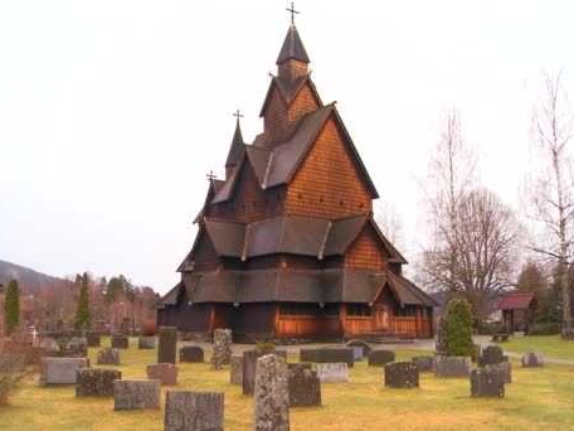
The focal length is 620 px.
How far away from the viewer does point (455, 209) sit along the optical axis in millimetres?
47579

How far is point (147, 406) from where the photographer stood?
12.1 metres

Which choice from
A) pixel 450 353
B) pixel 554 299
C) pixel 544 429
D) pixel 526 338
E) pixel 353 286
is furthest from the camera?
pixel 554 299

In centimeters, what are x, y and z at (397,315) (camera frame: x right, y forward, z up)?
(647, 3700, -589)

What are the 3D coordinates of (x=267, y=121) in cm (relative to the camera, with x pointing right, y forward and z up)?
(-141, 4464, 674)

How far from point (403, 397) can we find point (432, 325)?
88.6 ft

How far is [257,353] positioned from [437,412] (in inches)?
173

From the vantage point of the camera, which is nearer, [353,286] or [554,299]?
[353,286]

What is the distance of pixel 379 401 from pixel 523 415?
10.2 feet

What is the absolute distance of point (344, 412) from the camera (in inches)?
472

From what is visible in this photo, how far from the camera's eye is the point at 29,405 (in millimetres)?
12605

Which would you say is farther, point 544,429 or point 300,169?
point 300,169

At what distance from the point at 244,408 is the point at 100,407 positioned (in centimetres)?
292

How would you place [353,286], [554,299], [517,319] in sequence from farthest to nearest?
1. [517,319]
2. [554,299]
3. [353,286]

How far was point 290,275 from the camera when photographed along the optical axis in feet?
117

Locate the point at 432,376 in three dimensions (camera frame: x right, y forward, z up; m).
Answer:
(4.33, 18.82, -4.80)

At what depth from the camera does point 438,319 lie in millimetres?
23251

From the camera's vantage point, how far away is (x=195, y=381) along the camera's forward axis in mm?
17470

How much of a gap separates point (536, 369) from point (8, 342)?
16.1 metres

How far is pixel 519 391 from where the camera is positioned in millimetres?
15049

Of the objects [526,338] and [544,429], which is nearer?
[544,429]

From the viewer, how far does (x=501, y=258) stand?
175ft

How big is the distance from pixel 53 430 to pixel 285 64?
122ft
